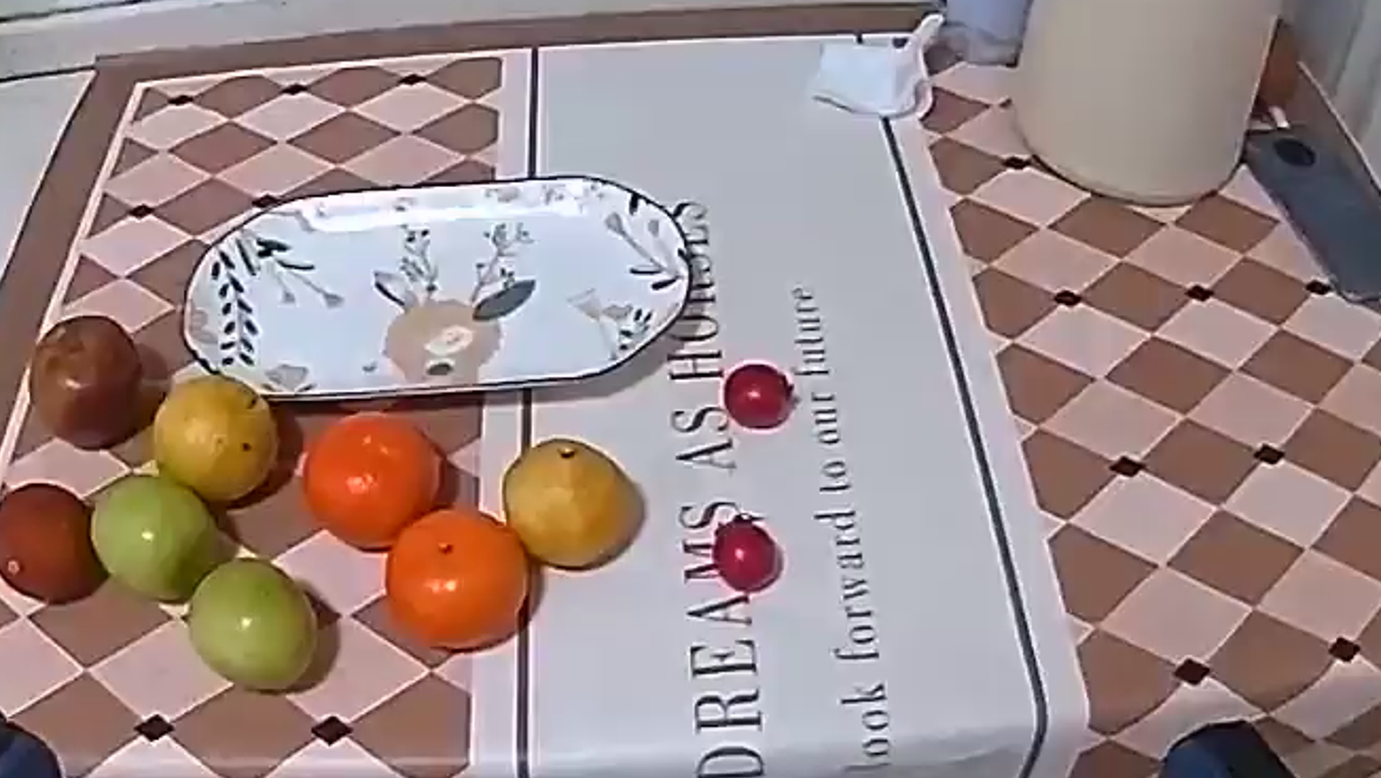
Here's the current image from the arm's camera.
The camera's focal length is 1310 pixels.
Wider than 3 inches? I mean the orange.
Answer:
no
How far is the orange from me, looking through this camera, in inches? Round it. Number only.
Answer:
23
